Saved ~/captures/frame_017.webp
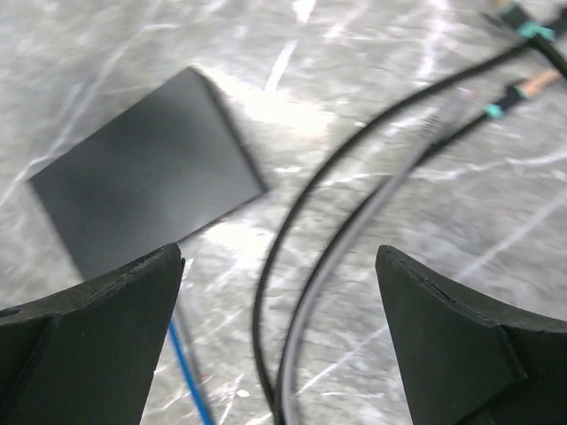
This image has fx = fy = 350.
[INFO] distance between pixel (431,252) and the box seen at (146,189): 20.5 cm.
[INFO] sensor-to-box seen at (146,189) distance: 24.7 cm.
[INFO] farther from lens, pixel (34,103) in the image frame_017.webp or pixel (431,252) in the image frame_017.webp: Pixel (34,103) in the image frame_017.webp.
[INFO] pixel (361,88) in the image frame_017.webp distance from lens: 23.9 cm.
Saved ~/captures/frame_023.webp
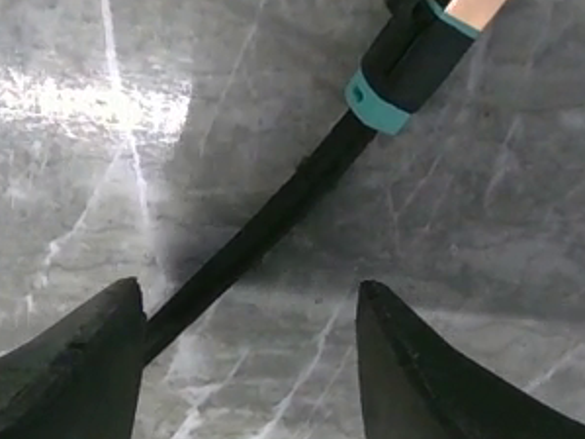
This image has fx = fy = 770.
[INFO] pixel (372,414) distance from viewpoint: 12.6 cm.
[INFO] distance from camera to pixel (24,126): 14.7 cm.
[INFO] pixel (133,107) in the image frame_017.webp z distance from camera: 24.3 cm.
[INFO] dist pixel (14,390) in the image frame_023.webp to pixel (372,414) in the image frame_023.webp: 5.9 cm.
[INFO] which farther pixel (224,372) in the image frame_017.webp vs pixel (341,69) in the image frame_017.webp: Pixel (224,372) in the image frame_017.webp.
